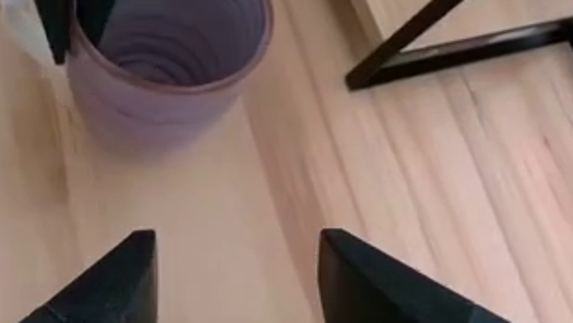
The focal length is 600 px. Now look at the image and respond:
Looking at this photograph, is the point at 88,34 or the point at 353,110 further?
the point at 353,110

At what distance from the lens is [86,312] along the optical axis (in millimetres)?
69

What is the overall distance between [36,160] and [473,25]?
0.273 metres

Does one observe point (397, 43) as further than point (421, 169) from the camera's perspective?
No

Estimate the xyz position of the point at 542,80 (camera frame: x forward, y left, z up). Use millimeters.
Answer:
(465, -181, 59)

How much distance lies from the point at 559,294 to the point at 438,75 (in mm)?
157

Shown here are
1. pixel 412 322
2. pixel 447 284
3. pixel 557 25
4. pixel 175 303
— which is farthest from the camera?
pixel 557 25

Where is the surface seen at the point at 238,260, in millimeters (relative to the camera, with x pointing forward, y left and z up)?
(324, 27, -53)

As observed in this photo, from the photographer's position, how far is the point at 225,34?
0.280 m

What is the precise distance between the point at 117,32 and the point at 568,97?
1.100 ft

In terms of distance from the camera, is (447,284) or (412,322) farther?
(447,284)

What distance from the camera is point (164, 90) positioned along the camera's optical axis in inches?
8.87

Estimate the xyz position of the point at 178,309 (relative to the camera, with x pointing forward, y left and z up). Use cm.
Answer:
(30.2, 5.5, -7.5)

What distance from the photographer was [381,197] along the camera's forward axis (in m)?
0.375

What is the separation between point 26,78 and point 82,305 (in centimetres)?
27.0

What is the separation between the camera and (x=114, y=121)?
25.4 cm

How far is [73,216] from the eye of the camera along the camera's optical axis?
0.294m

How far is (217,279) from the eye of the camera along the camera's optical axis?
1.037 ft

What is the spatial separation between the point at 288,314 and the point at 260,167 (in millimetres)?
82

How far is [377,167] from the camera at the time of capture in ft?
1.249

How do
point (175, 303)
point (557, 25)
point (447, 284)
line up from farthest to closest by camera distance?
point (557, 25), point (447, 284), point (175, 303)

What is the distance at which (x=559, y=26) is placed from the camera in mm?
457

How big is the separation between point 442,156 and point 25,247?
0.261m
